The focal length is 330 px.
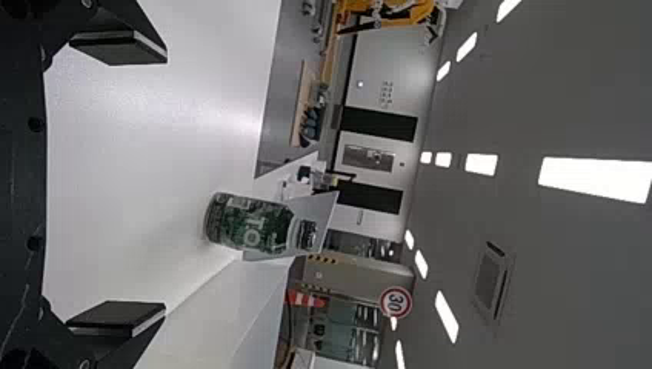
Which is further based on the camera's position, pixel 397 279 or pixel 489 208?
pixel 397 279

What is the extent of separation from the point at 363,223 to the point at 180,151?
7.55 m

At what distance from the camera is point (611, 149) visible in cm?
233.1

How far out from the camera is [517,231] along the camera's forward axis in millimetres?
3239

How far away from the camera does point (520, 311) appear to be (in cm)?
289.7

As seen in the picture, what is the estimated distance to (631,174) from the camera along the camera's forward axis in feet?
6.94

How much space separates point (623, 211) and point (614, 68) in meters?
1.14

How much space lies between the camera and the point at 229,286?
0.47 metres

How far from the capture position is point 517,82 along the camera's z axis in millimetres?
3861

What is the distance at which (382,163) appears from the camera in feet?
25.07

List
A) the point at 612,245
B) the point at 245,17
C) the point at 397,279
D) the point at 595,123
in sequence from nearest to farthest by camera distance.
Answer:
the point at 245,17 → the point at 612,245 → the point at 595,123 → the point at 397,279

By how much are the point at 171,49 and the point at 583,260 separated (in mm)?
2909

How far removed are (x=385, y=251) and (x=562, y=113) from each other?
5.25 meters

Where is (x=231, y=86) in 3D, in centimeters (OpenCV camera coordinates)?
(-12.0, -12.2, 41.8)

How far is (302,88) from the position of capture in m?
3.95

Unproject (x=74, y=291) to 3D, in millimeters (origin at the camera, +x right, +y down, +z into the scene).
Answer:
(-175, 75, 229)

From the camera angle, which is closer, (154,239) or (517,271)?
(154,239)

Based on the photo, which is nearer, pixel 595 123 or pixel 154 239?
pixel 154 239

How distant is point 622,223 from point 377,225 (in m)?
5.67

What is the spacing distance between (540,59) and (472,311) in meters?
2.85

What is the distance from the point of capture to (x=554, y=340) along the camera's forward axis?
2.44m

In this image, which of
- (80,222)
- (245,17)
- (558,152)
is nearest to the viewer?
(80,222)

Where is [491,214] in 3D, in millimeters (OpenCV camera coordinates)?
(1905, 362, 3830)
